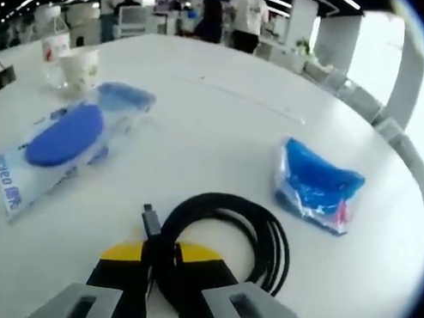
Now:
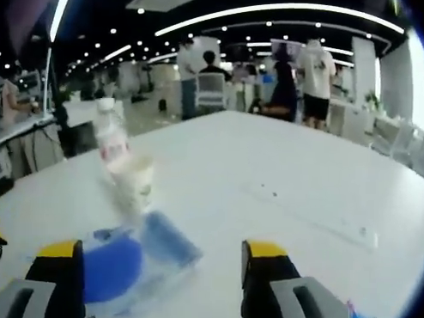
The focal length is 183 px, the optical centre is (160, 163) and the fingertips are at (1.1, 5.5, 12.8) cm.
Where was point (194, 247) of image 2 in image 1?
[147, 93]
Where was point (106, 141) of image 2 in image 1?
[50, 43]
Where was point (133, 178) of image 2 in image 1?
[82, 59]
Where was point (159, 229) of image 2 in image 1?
[112, 90]
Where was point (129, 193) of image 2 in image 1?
[78, 76]
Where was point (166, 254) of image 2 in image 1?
[123, 104]
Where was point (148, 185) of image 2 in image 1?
[95, 66]
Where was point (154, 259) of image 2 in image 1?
[113, 111]
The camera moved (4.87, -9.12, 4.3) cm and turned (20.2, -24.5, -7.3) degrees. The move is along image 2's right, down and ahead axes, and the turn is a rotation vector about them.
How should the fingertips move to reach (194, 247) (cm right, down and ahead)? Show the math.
Match in image 1: (147, 93)
Lens distortion: too large to triangulate
Estimated depth ≈ 17.2 cm
Right of the camera ≈ 3.5 cm
Down from the camera ≈ 8.7 cm
From the fingertips = (right, down, depth) - fingertips = (3.5, 8.7, 17.2) - (1.1, 5.5, 12.8) = (2.4, 3.2, 4.4) cm
Between the fingers? no
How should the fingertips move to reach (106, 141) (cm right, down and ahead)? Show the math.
Match in image 1: (50, 43)
Lens distortion: too large to triangulate
Estimated depth ≈ 31.0 cm
Right of the camera ≈ -9.7 cm
Down from the camera ≈ -3.8 cm
From the fingertips = (right, down, depth) - fingertips = (-9.7, -3.8, 31.0) - (1.1, 5.5, 12.8) = (-10.8, -9.3, 18.2) cm
Between the fingers? no
